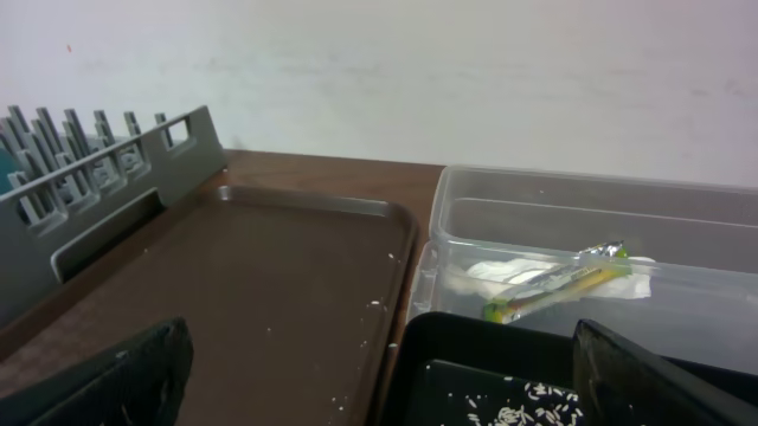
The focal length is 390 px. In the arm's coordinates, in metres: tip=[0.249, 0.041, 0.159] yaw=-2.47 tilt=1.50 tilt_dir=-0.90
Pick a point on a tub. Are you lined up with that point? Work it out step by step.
Tub: at (569, 237)
Going straight down, the gripper lands: below the image
Error right in the image ≈ 0.177 m
Error up in the image ≈ 0.242 m
Image right, in the arm's axes = (cos(yaw), sin(yaw)) = (cos(-2.47), sin(-2.47)) = (-0.783, -0.622)
Image up, in the arm's axes = (-sin(yaw), cos(yaw)) = (0.622, -0.783)
Move = error right × image right + error up × image up = 0.177 × (-0.783, -0.622) + 0.242 × (0.622, -0.783) = (0.012, -0.300) m
New position = tip + move = (0.249, 0.041) + (0.012, -0.300) = (0.261, -0.259) m
Length of the move = √(0.012² + (-0.300)²) = 0.300 m
Lined up (within 0.02 m)? 0.300 ≥ 0.02, so no
